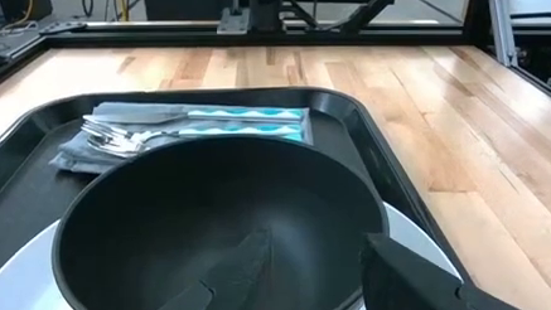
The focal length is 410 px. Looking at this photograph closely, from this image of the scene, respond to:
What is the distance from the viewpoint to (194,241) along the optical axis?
25.5 cm

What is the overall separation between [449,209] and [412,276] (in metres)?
0.275

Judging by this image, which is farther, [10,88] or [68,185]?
[10,88]

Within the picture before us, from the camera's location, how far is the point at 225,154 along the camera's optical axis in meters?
0.257

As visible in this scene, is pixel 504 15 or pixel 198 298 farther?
pixel 504 15

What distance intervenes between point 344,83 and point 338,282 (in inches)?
15.36

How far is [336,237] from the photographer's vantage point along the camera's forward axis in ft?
0.747

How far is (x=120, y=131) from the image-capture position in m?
0.392

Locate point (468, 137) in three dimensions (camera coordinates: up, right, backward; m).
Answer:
(0.018, 0.204, -0.428)

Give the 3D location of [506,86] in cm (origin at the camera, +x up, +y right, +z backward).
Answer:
(9.2, 31.1, -54.8)

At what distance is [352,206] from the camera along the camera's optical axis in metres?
0.219

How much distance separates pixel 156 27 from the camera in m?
0.742

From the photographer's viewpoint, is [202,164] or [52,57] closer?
[202,164]

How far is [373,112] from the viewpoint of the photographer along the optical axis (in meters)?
0.481

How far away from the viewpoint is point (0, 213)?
329mm

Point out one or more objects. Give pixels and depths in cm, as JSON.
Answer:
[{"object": "bowl", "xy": [203, 235], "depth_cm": 25.8}]

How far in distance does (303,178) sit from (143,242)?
3.99 inches

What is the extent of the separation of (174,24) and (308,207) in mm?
605
